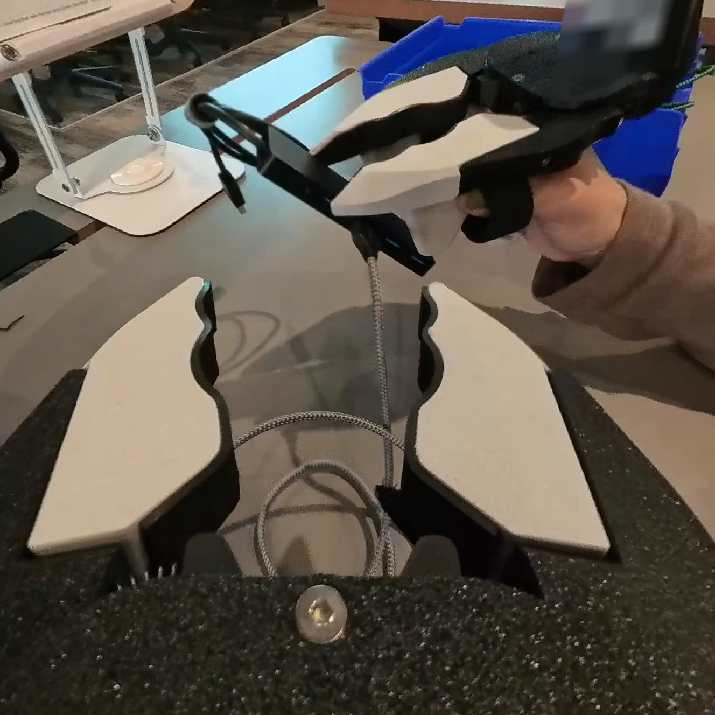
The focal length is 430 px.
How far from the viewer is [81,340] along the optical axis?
33.3 centimetres

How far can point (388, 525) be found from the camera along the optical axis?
0.821 feet

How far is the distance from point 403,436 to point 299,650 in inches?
9.38

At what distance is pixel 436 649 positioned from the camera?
5.0cm

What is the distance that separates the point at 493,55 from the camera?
8.27 inches

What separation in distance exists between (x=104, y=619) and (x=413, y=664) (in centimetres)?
3.4

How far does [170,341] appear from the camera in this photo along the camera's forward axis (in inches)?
3.69

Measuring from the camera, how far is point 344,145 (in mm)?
205

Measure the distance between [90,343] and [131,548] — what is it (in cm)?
33.0

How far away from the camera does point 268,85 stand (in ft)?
2.188

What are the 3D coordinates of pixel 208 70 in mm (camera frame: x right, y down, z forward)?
(-1017, -1951, 2688)

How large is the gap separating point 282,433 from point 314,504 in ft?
0.166

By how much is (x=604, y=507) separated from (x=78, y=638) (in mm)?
70

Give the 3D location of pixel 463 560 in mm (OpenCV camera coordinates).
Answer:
(16, 31, 73)

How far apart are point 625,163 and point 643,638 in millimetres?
416

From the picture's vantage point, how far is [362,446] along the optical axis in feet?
0.914

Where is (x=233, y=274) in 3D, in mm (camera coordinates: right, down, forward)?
(-114, -76, 380)

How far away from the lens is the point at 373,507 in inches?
10.09
